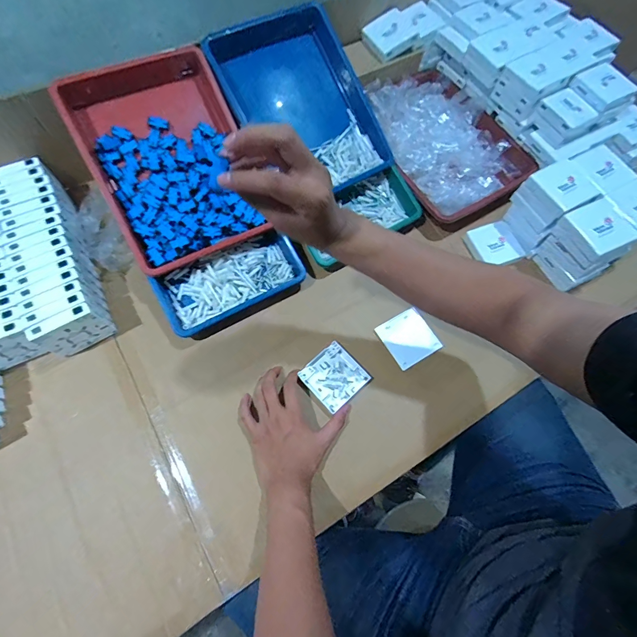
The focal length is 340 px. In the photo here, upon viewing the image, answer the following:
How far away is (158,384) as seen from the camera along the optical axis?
54.7 centimetres

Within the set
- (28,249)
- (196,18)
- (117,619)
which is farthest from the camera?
(196,18)

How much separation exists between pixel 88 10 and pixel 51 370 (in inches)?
92.77

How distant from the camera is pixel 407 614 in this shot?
415 millimetres

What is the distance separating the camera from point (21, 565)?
1.487 feet

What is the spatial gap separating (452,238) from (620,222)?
0.252 meters

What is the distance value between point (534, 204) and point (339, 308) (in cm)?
38.1

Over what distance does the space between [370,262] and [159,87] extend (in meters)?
0.471

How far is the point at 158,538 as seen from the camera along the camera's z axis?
18.30 inches

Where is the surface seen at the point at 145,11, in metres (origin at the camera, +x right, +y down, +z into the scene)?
(-0.951, -1.684, 1.874)

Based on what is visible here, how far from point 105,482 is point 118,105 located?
0.580 metres

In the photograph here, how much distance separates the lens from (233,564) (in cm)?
46.5

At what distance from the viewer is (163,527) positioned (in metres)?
0.469

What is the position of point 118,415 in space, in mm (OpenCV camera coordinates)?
(-308, 150, 527)

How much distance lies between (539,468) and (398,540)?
0.755 feet

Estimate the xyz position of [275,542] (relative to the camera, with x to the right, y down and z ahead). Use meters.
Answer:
(-0.049, 0.250, 0.381)

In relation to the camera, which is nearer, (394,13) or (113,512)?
(113,512)

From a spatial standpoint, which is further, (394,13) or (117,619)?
(394,13)

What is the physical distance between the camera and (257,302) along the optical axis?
23.25 inches

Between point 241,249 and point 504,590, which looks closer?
point 504,590

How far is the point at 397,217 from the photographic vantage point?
2.196 ft

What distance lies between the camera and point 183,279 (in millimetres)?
585

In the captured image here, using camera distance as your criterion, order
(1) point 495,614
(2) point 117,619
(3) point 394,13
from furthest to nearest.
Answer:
(3) point 394,13 → (2) point 117,619 → (1) point 495,614
